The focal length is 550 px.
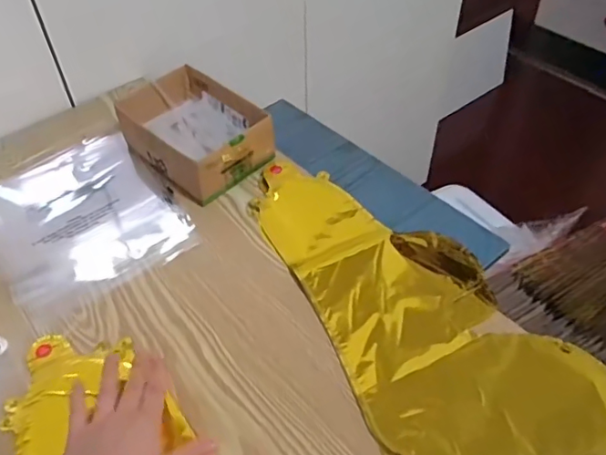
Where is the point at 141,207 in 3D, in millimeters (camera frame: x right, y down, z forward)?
(-200, -25, 659)

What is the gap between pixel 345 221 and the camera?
62.9 cm

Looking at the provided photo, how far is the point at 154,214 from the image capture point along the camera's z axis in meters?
0.64

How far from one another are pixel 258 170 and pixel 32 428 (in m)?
0.38

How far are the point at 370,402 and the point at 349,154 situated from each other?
0.34m

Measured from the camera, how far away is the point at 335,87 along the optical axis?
5.886 feet

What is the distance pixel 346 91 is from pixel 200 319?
1364 millimetres

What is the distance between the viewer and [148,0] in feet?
2.93

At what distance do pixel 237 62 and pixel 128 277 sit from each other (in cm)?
56.0

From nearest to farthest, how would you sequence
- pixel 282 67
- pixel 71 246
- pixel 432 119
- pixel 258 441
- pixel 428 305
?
pixel 258 441, pixel 428 305, pixel 71 246, pixel 282 67, pixel 432 119

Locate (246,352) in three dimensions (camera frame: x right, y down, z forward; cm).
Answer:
(-5.6, 12.1, 52.9)

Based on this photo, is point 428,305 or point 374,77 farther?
point 374,77

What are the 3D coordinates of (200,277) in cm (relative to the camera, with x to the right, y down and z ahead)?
(-11.3, 5.4, 58.9)

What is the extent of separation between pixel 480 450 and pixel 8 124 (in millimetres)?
793

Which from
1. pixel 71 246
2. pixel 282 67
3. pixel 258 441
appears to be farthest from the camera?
pixel 282 67

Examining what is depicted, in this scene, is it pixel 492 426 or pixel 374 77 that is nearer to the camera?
pixel 492 426

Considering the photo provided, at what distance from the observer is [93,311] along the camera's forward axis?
1.834 ft

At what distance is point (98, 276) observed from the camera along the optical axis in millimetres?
586

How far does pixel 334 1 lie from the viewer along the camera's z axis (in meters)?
1.63

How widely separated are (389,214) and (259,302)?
8.71 inches

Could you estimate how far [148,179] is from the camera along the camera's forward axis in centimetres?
73.5

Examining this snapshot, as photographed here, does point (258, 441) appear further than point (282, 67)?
No

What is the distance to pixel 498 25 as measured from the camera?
2.20 meters
